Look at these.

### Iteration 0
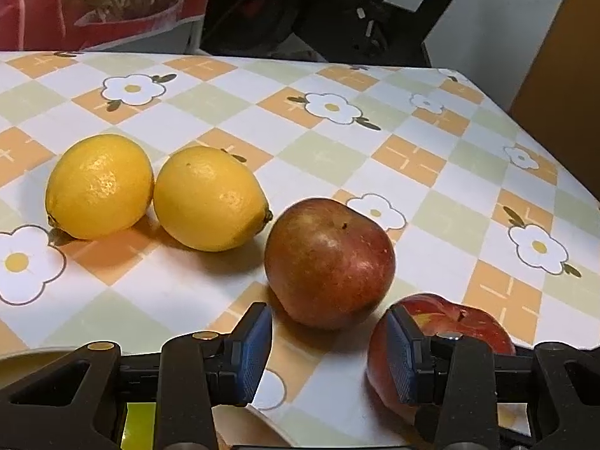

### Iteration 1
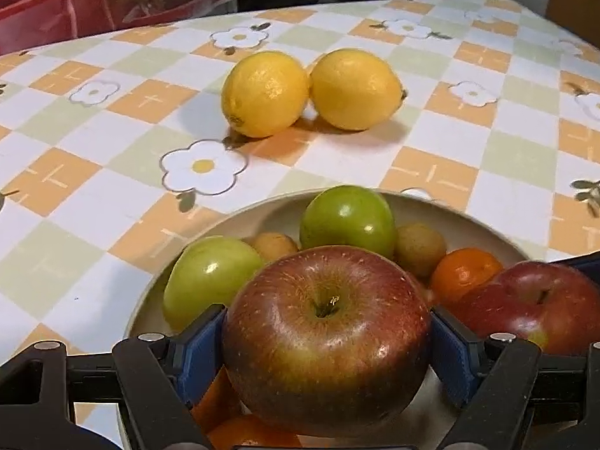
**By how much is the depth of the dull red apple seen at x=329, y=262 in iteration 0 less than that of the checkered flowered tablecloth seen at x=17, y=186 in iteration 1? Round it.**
6 cm.

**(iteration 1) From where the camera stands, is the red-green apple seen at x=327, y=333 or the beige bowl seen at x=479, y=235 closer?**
The red-green apple.

